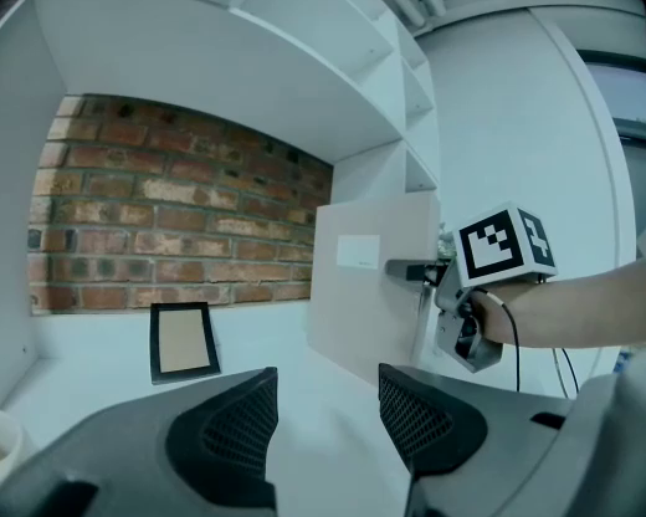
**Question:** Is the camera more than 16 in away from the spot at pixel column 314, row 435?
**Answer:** No.

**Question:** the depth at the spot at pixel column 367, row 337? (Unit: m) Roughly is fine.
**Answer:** That's 0.25 m.

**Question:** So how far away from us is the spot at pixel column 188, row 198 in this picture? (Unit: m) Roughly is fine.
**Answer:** 0.37 m, roughly.

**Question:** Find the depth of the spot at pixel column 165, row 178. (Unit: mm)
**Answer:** Its depth is about 332 mm.

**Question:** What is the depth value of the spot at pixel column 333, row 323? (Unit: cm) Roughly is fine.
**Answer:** It's 31 cm away.

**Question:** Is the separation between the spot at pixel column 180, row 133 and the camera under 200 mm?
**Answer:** No.

